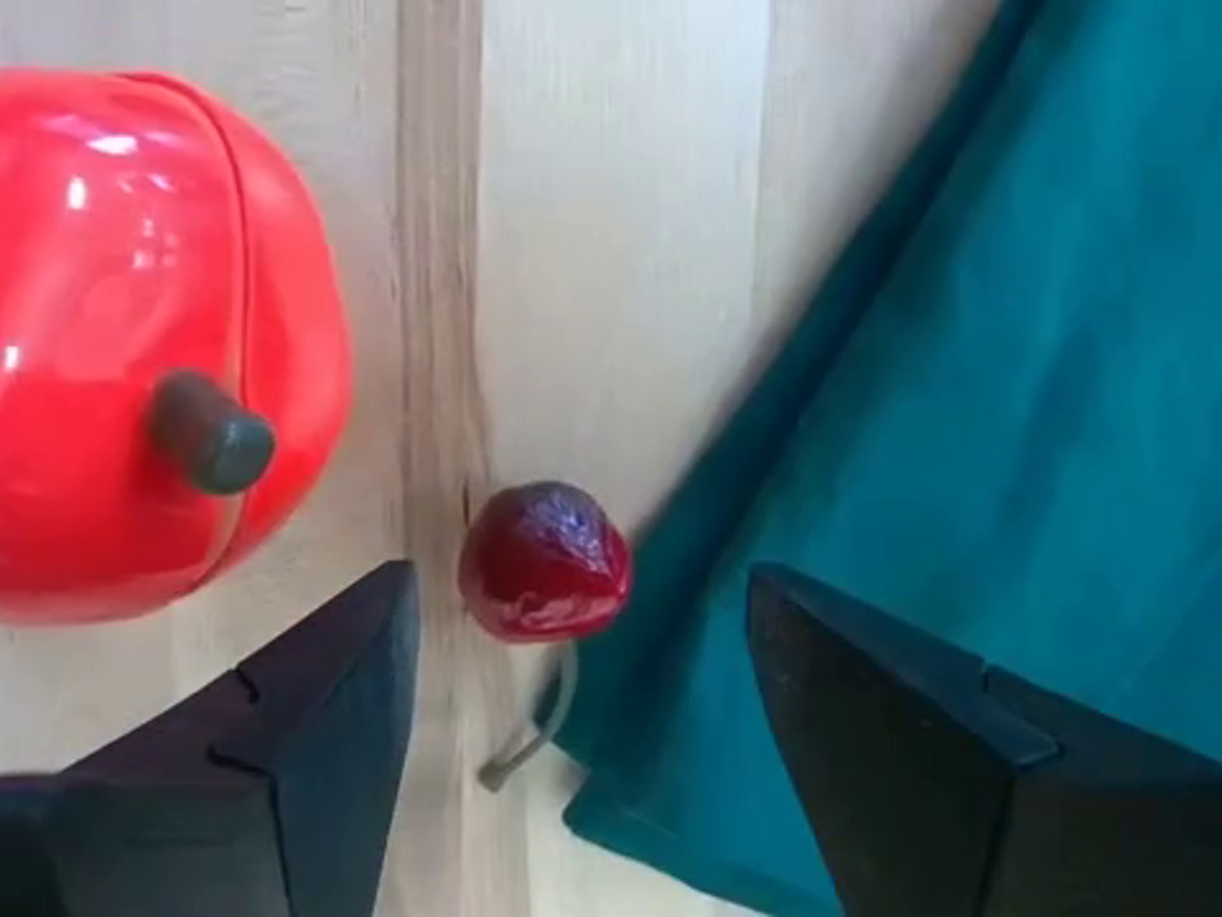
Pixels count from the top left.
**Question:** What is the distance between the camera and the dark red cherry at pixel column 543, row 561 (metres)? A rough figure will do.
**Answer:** Approximately 0.11 m.

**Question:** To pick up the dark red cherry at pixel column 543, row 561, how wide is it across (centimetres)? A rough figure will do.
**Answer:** Approximately 2 cm.

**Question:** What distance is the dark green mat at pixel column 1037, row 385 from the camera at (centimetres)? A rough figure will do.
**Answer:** Approximately 13 cm.

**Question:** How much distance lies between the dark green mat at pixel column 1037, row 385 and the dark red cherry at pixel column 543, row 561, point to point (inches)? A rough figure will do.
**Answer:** Approximately 3 in.

